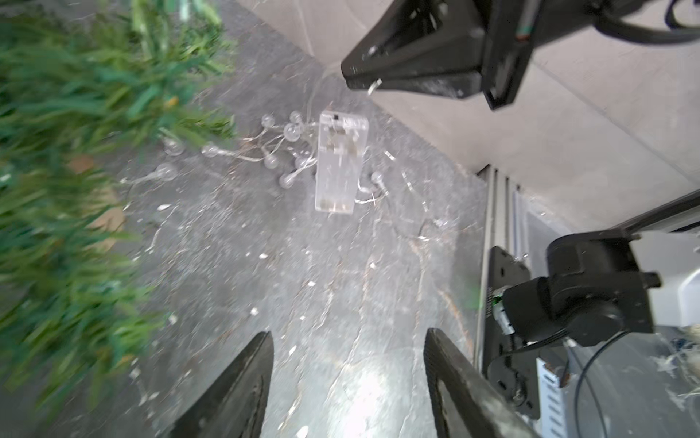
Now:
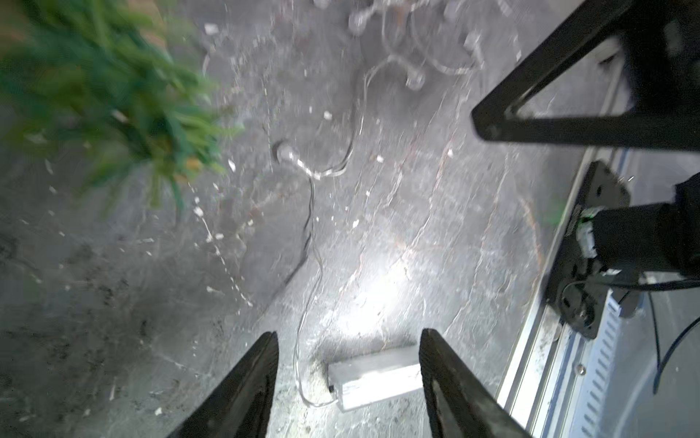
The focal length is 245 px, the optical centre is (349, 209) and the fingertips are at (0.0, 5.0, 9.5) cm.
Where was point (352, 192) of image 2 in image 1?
[287, 319]
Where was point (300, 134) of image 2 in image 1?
[239, 277]
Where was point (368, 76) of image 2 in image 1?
[296, 218]
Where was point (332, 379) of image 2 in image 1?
out of view
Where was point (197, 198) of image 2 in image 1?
[135, 360]
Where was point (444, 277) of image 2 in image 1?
[384, 386]
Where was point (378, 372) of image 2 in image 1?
out of view
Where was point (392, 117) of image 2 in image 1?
[320, 246]
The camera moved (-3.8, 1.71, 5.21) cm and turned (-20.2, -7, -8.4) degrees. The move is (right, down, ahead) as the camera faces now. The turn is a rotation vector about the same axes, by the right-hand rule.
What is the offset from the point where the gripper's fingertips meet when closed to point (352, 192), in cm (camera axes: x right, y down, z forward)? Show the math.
Same point in image 1: (287, 319)
Lens distortion: small
Corrected for the turn = (287, 319) rotated by (20.2, 7, 8.4) degrees = (314, 218)
Shift in x = 314 - 352 = -38 px
Pixels from centre = 314 - 349 = -35 px
Depth = (focal length * move right - pixels from centre * move ahead) / shift = (245 * (-3.8) - (-35) * 5.21) / (-38) = (-931 - (-182.35)) / (-38) = -748.65 / (-38) = 19.7 cm
Right of the camera = (x - centre x) * depth / focal length = (352 - 349) * 19.7 / 245 = 0.2 cm
Down from the camera = (y - centre y) * depth / focal length = (192 - 209) * 19.7 / 245 = -1.4 cm
From the fingertips = (right, down, depth) - fingertips = (0.2, -1.4, 19.7) - (0.0, 5.0, 9.5) = (0.2, -6.4, 10.2) cm
Between the fingers? no
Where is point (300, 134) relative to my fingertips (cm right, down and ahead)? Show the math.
Same point in image 1: (239, 277)
Lens distortion: small, but non-square pixels can throw off triangulation
Estimated depth ~ 19.7 cm
Right of the camera ~ -3.9 cm
Down from the camera ~ -5.6 cm
From the fingertips = (right, down, depth) - fingertips = (-3.9, -5.6, 19.7) - (0.0, 5.0, 9.5) = (-3.9, -10.6, 10.2) cm
Between the fingers? no
